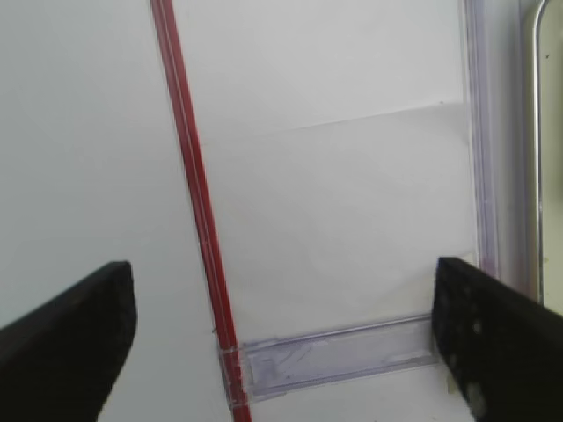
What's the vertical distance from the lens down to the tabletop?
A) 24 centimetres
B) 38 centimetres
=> A)
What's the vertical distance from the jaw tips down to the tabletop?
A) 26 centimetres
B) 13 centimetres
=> B)
